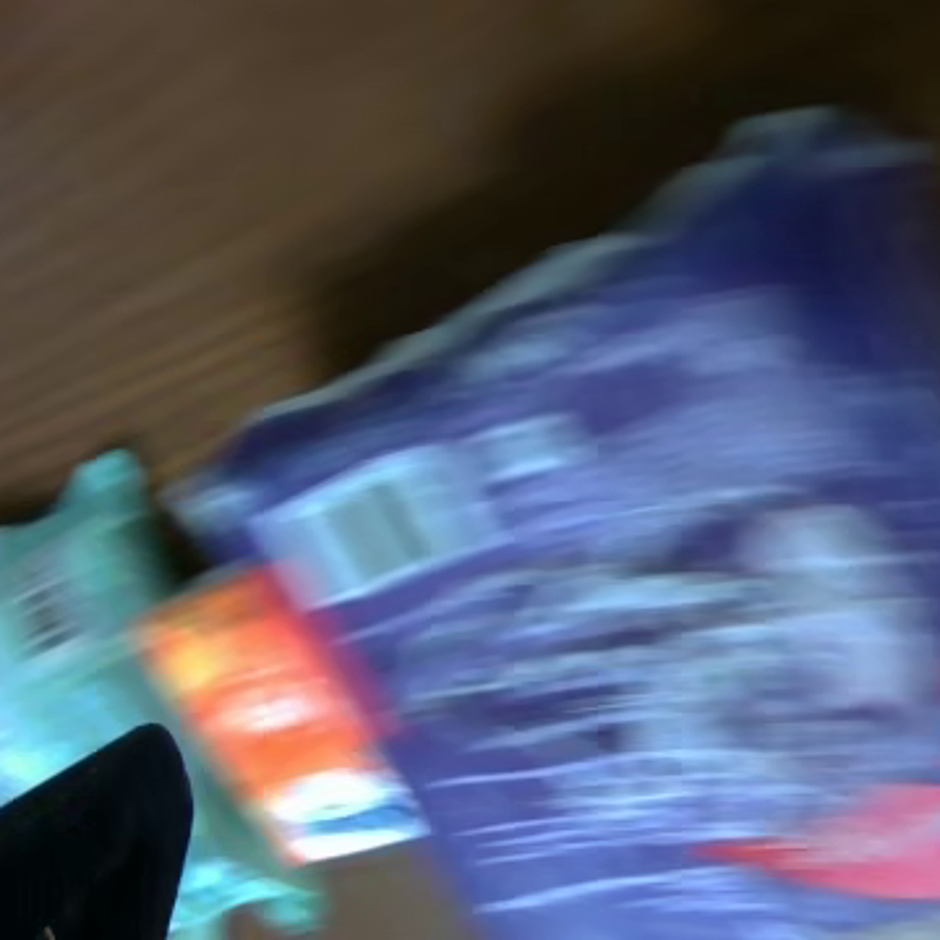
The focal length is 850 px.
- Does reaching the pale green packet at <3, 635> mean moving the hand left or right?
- Left.
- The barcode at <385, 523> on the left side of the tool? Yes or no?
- Yes.
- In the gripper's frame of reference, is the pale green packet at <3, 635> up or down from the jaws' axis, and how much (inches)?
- Down: 2.0 inches.
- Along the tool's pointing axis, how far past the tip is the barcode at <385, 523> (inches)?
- Approximately 2.0 inches.
